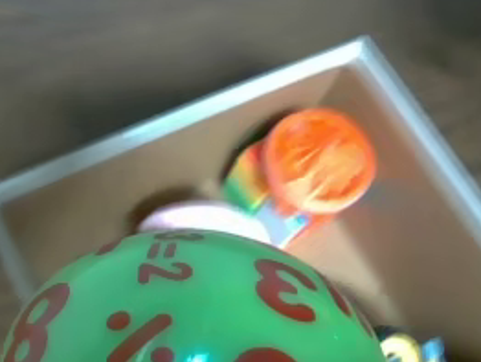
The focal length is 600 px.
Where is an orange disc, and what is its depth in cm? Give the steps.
Pixel: (316, 149)
Edge pixels: (263, 160), (375, 160)
Size in pixels = 375 - 263 = 112 px
Actual size ≈ 5.3 cm
Depth = focal length · actual size / size in pixels = 600 · 5.3 / 112 = 28.4 cm
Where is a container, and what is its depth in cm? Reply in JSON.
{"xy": [419, 248], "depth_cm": 29.2}
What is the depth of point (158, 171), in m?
0.282
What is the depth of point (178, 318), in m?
0.073
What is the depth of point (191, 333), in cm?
7.2
